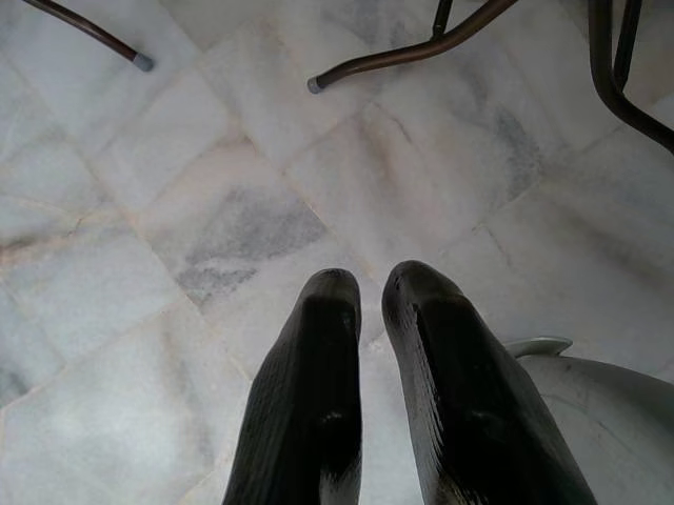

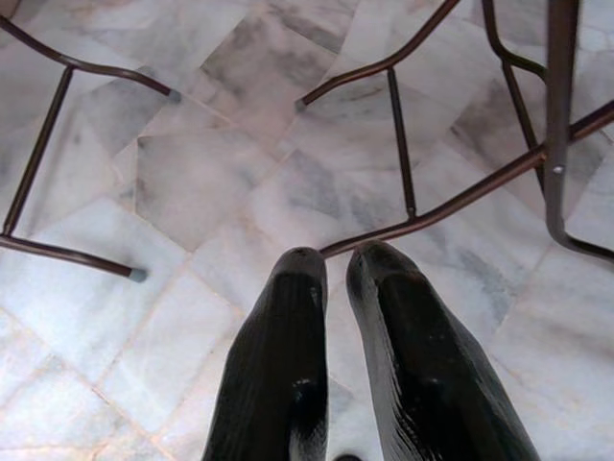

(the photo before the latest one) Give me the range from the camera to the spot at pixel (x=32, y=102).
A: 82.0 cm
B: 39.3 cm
A
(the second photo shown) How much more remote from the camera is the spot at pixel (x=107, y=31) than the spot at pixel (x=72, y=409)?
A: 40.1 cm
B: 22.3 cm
A
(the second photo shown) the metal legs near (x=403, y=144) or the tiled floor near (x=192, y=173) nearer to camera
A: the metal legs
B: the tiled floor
A
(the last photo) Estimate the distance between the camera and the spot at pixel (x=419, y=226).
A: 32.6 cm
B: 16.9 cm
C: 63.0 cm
C
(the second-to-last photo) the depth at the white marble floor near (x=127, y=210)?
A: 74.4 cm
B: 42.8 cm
A
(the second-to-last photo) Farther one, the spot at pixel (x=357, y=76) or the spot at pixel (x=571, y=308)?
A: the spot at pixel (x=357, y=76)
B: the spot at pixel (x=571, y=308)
A
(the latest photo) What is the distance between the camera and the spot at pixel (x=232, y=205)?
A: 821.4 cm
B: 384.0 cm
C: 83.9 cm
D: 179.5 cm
C
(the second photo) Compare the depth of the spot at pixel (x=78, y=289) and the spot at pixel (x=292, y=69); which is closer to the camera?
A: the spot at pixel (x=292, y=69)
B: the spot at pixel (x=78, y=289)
B
